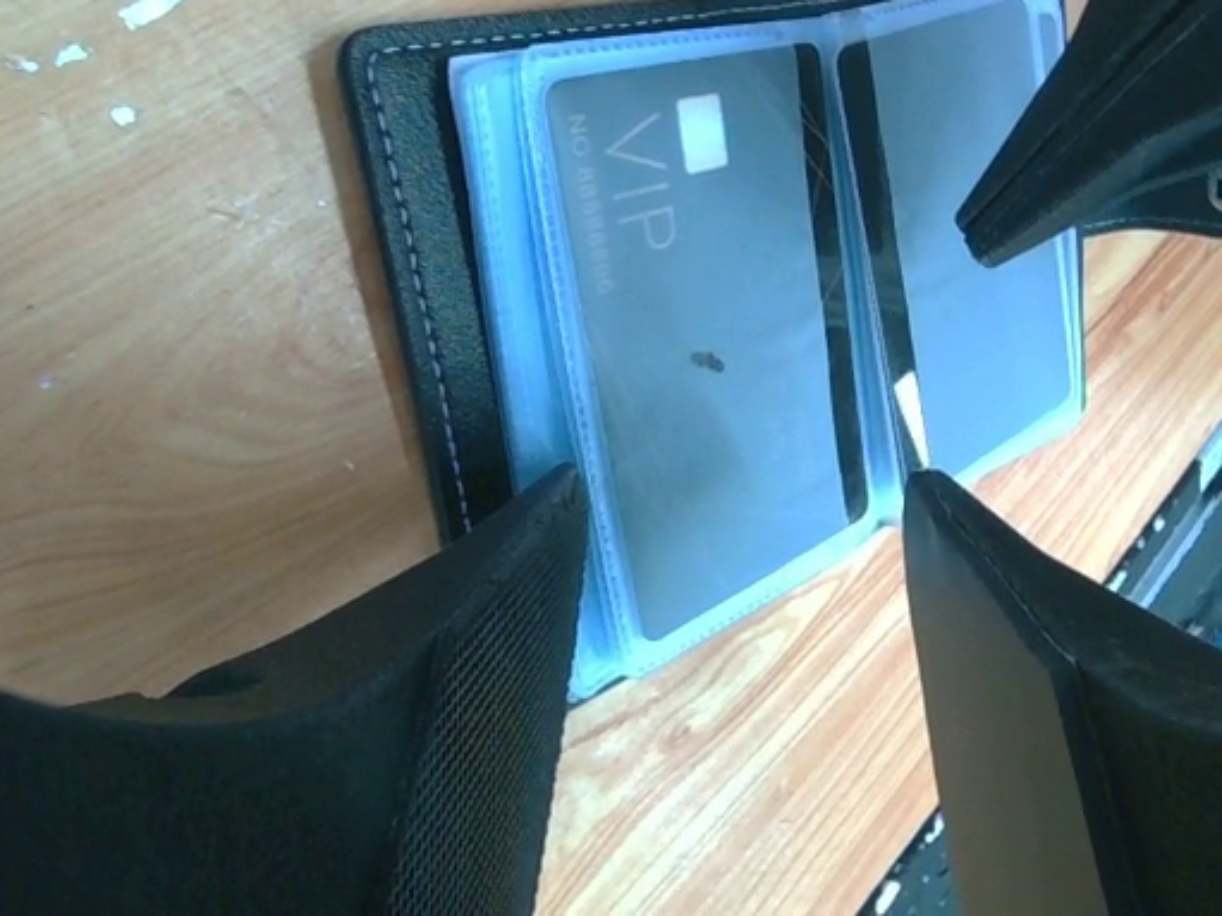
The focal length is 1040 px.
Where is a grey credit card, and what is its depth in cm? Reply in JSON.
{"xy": [687, 139], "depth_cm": 15.5}
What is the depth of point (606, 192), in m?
0.15
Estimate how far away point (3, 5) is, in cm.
10.7
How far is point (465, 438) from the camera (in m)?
0.14
